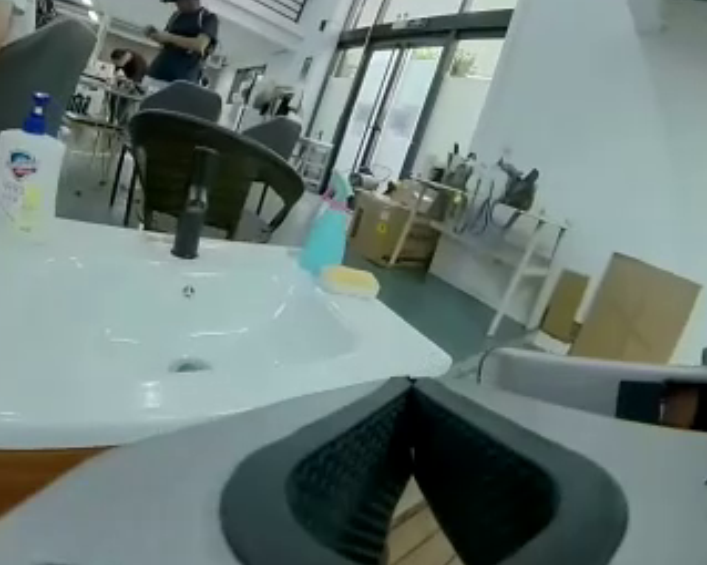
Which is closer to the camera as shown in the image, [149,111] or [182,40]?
[149,111]

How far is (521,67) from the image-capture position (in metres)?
2.19

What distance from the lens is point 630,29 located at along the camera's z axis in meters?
1.48

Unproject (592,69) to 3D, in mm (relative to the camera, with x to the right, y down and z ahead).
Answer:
(1772, -1536, 1759)

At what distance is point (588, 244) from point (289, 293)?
86.89 inches

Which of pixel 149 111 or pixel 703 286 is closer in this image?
pixel 149 111

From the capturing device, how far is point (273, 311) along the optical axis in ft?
1.83

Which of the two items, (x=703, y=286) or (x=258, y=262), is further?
(x=703, y=286)

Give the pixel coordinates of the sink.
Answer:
(123, 315)

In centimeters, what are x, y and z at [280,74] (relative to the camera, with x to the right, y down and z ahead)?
(-147.7, -378.2, 543.5)

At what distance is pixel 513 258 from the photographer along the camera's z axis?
2.13m

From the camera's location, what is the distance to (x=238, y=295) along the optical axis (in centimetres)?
54.4

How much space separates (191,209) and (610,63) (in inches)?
110.66

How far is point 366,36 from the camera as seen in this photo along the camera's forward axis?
13.311ft

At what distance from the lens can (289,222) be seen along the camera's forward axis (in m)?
2.95

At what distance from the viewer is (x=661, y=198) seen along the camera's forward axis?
1.55 meters

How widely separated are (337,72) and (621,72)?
166.75 inches

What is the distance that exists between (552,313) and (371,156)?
2.96 m

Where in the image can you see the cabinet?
(1, 479)
